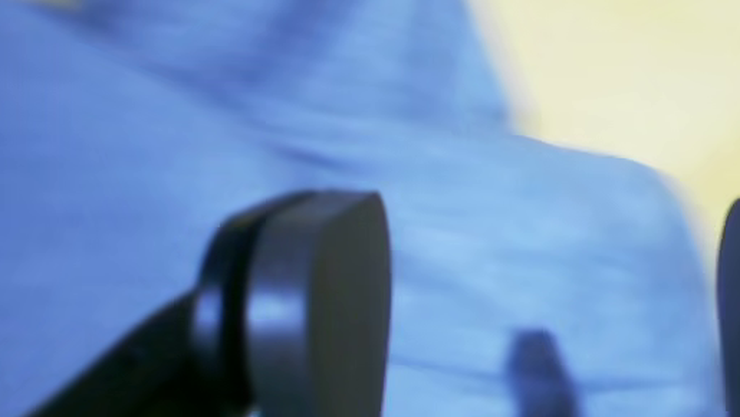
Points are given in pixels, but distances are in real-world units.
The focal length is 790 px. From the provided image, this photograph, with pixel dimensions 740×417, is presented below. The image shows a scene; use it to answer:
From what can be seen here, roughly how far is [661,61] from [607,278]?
85mm

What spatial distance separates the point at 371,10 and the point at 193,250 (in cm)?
10.4

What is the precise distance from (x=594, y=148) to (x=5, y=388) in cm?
20.7

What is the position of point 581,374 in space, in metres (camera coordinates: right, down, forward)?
(0.070, 0.055, 0.251)

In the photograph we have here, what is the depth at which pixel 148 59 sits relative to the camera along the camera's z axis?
0.991 ft

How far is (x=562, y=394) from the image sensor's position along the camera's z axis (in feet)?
0.822

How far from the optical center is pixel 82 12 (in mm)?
311

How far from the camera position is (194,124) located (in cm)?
29.2

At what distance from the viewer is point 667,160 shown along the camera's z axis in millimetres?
268

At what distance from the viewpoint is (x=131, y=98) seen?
0.298 metres

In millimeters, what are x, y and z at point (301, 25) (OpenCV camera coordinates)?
(-22, -64, 298)

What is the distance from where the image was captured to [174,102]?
0.296 metres

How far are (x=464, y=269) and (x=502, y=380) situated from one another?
0.129 feet

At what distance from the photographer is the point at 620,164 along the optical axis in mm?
270

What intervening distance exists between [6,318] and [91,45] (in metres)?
0.097

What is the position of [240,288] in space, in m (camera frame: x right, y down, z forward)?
(-0.013, 0.009, 0.088)

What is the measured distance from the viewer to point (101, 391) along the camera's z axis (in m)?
0.081

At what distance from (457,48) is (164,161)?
107mm
